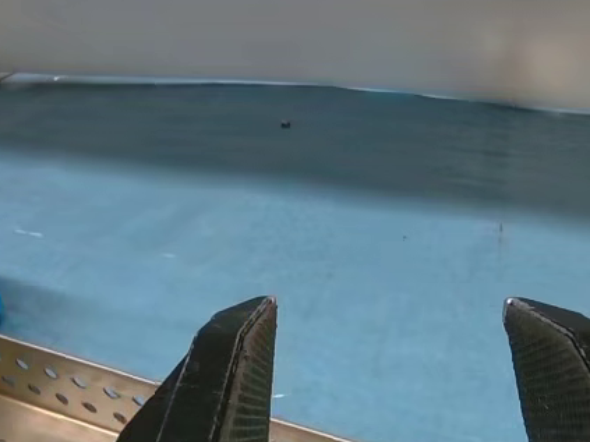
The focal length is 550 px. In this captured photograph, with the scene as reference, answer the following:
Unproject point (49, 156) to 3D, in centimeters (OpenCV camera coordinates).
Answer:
(-20.8, -5.4, 48.4)

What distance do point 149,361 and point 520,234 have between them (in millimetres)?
225

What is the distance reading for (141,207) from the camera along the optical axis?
0.39 metres

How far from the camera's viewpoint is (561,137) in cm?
44.5

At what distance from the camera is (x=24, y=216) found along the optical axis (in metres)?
0.39

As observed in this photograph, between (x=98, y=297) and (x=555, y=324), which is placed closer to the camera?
(x=555, y=324)

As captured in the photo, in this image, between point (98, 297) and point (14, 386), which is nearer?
point (14, 386)

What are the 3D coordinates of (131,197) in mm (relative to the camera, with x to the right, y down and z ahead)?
(-117, -16, 407)

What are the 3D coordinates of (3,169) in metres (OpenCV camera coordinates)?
(-0.240, -0.042, 0.472)

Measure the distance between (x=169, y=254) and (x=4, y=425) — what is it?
132 millimetres

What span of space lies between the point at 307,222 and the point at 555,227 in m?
0.15

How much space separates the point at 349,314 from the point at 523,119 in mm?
299

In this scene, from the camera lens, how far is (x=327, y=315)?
278 mm

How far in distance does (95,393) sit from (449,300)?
17.4 centimetres

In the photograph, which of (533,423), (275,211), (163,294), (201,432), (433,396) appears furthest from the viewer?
(275,211)

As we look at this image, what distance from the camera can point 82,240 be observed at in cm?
36.1

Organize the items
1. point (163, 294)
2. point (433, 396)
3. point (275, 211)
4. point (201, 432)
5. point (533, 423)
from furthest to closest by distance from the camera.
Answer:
1. point (275, 211)
2. point (163, 294)
3. point (433, 396)
4. point (533, 423)
5. point (201, 432)

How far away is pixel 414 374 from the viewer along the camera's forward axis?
238 mm

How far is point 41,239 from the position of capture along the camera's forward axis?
1.205ft

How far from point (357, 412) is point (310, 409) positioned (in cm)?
2.0

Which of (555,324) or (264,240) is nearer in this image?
(555,324)

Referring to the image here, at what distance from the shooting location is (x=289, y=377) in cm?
24.3

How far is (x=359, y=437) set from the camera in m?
0.21
